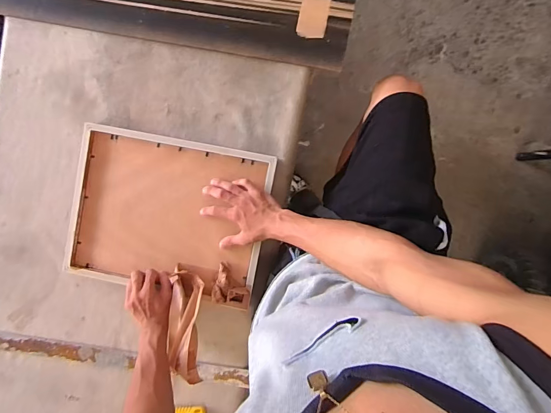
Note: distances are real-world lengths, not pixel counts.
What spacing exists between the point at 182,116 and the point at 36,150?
31.0 cm

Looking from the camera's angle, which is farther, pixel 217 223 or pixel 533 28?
pixel 533 28

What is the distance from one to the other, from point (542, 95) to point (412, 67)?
521 mm

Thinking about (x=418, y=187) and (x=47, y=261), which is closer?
(x=418, y=187)

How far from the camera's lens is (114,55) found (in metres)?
0.672

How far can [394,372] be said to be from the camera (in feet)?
0.770

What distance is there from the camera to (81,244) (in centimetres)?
67.2

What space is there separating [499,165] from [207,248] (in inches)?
50.87

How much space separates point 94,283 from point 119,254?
86 millimetres

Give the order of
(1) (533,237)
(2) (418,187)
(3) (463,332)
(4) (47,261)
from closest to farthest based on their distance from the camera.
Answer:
(3) (463,332), (2) (418,187), (4) (47,261), (1) (533,237)

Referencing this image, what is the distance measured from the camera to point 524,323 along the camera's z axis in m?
0.236

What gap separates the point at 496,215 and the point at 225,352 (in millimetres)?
1252

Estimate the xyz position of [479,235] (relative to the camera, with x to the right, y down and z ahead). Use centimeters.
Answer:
(77.7, 11.0, 144.5)

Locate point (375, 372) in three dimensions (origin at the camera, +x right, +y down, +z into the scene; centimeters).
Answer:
(6.5, 10.9, 24.1)

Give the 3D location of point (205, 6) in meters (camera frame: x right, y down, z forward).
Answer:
(-0.133, -0.377, 0.661)

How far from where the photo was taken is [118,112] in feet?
2.235

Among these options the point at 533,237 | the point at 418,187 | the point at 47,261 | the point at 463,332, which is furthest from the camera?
the point at 533,237

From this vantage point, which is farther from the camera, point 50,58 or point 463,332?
point 50,58

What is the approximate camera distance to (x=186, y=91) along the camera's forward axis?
0.675 m

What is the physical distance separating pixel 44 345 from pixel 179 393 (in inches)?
11.77

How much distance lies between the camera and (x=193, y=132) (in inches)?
26.95

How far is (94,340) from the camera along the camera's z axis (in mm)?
710

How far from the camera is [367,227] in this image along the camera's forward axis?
478mm
